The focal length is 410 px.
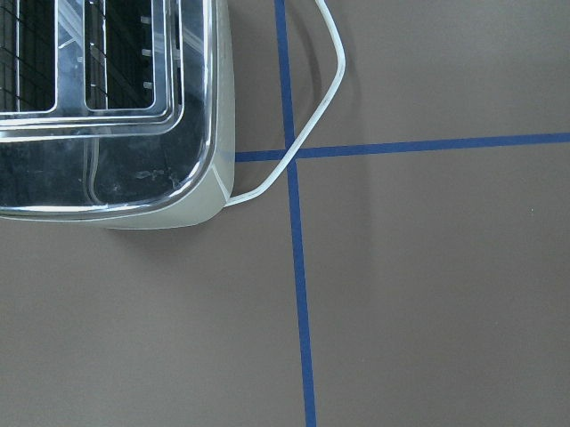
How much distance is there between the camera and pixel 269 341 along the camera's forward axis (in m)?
0.394

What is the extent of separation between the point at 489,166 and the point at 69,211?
37.9 cm

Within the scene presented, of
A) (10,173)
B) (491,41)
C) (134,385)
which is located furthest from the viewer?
(491,41)

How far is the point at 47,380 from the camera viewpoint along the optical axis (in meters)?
0.381

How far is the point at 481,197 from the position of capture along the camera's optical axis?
0.414 meters

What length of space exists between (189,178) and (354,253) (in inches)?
8.85

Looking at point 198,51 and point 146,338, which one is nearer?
point 198,51

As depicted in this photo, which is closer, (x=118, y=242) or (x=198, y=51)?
(x=198, y=51)

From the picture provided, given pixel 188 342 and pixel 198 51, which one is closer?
pixel 198 51

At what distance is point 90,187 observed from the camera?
0.710 ft

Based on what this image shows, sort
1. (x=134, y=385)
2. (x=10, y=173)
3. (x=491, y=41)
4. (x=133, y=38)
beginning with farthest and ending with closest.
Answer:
(x=491, y=41) → (x=134, y=385) → (x=133, y=38) → (x=10, y=173)

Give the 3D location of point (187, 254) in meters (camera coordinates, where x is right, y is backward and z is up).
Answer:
(-0.093, -0.395, -0.038)

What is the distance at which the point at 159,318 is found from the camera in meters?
0.390

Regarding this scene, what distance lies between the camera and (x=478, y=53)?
422 millimetres

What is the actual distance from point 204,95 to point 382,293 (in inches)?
10.48

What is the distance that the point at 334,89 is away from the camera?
1.310 feet

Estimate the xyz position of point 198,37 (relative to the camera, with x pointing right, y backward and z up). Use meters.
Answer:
(-0.048, -0.227, 0.098)

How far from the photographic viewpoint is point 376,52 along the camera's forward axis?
16.42 inches

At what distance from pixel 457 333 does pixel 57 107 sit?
38.4 centimetres

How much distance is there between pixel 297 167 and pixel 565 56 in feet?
0.999

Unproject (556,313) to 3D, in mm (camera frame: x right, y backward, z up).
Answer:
(270, -410, -98)

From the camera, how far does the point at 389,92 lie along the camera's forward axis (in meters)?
0.415

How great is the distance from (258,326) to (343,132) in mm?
207
